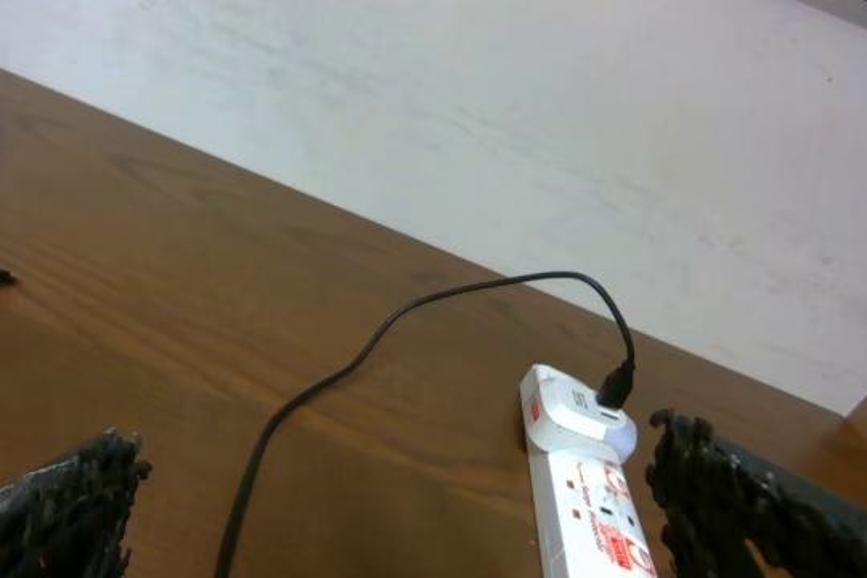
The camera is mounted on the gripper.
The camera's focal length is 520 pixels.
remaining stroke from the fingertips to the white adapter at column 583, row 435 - 0.20 m
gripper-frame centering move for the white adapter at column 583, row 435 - right: 0.13 m and down: 0.16 m
